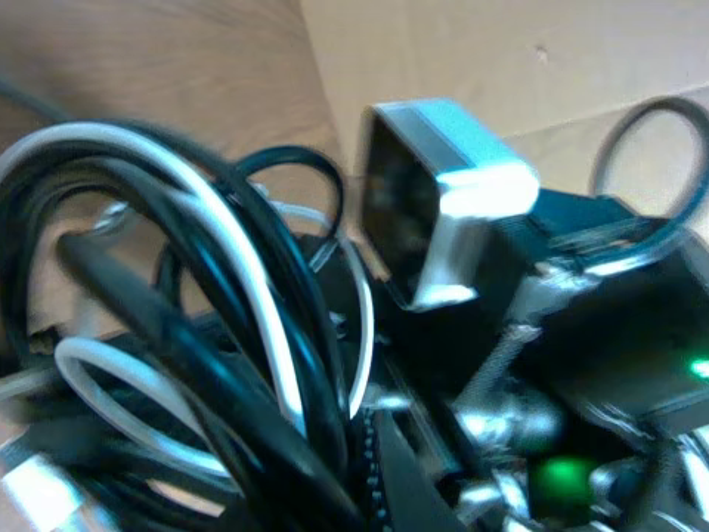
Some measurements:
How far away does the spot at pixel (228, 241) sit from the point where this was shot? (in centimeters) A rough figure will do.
8 centimeters or so.
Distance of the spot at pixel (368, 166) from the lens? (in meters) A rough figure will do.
Somewhere near 0.13 meters.
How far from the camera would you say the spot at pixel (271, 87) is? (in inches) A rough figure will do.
Looks like 27 inches.
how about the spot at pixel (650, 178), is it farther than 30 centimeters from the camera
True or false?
true
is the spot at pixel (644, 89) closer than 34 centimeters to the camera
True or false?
false
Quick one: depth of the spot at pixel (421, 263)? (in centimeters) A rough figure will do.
The depth is 12 centimeters.
